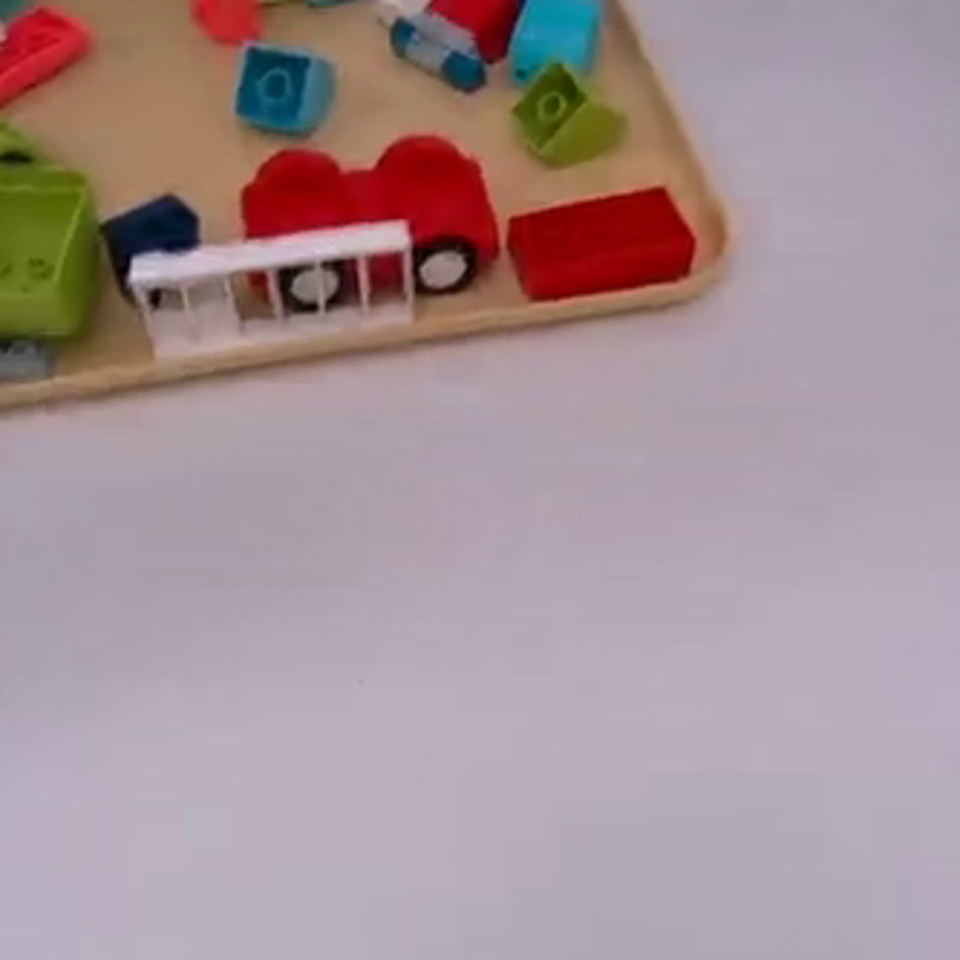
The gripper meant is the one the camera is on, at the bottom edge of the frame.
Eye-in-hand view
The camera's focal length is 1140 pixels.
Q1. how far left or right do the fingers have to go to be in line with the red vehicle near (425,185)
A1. 1.8 cm left

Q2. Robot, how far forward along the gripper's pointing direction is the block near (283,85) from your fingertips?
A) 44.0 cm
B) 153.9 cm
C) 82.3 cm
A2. A)

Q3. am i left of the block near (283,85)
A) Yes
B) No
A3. B)

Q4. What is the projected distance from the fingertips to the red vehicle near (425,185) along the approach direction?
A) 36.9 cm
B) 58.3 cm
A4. A)

